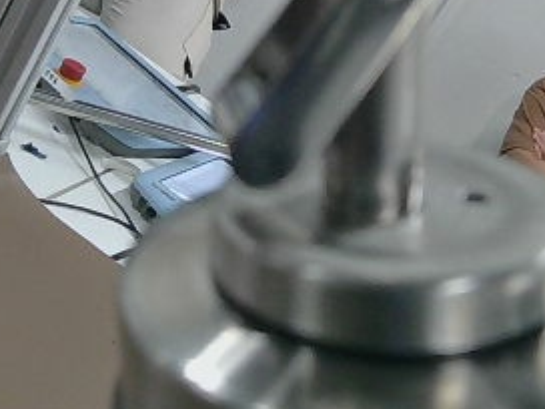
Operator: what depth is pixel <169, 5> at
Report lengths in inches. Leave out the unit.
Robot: 59.2
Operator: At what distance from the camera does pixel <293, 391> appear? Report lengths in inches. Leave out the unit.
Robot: 5.8
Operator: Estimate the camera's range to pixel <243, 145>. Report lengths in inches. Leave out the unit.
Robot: 6.2
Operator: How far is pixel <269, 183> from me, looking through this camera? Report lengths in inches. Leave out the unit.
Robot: 6.3
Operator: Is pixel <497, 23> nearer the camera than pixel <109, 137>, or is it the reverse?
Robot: pixel <109, 137>
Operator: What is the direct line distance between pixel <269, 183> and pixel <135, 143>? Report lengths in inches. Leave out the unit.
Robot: 34.0
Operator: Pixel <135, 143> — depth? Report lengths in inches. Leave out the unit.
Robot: 39.8
